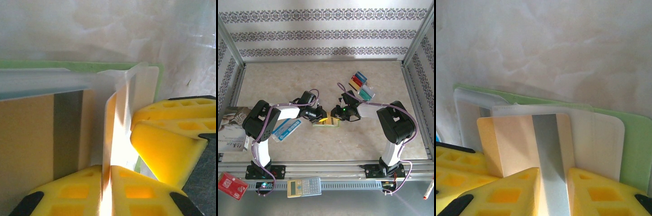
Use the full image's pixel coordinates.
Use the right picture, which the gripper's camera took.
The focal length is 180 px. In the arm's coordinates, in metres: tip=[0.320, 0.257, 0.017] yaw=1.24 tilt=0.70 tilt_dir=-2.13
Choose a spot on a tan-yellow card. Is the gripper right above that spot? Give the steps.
Tan-yellow card: at (518, 139)
Going straight down, the gripper lands at: (555, 176)
Gap right in the picture ≈ -0.020 m
Gap up in the picture ≈ 0.018 m
Picture right, in the arm's axes = (cos(yaw), sin(yaw)) = (cos(1.24), sin(1.24)) = (0.325, 0.946)
Picture up, in the arm's axes = (-sin(yaw), cos(yaw)) = (-0.946, 0.325)
Move = gap right × picture right + gap up × picture up = -0.020 × (0.325, 0.946) + 0.018 × (-0.946, 0.325) = (-0.024, -0.013) m
New position = tip + move = (0.320, 0.257) + (-0.024, -0.013) = (0.296, 0.244) m
Length of the move = √((-0.024)² + (-0.013)²) = 0.027 m
Lined up (within 0.02 m)? 0.027 ≥ 0.02, so no
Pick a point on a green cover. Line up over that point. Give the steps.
Green cover: at (638, 148)
Going straight down, the gripper lands at: (555, 176)
Gap right in the picture ≈ 0.036 m
Gap up in the picture ≈ 0.026 m
Picture right, in the arm's axes = (cos(yaw), sin(yaw)) = (cos(1.24), sin(1.24)) = (0.325, 0.946)
Picture up, in the arm's axes = (-sin(yaw), cos(yaw)) = (-0.946, 0.325)
Move = gap right × picture right + gap up × picture up = 0.036 × (0.325, 0.946) + 0.026 × (-0.946, 0.325) = (-0.013, 0.043) m
New position = tip + move = (0.320, 0.257) + (-0.013, 0.043) = (0.307, 0.300) m
Length of the move = √((-0.013)² + 0.043²) = 0.045 m
Already lined up (within 0.02 m)? 0.045 ≥ 0.02, so no
